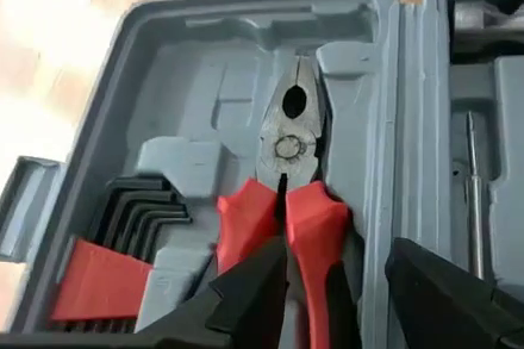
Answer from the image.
lateral offset of the pliers seen at 280,155 from the gripper fingers? -> left 1.8 centimetres
how far till the fingertips are even with the pliers seen at 280,155 -> 2.4 centimetres
how far is the pliers seen at 280,155 off the gripper line vertically in the hand cam -> up 2.3 centimetres
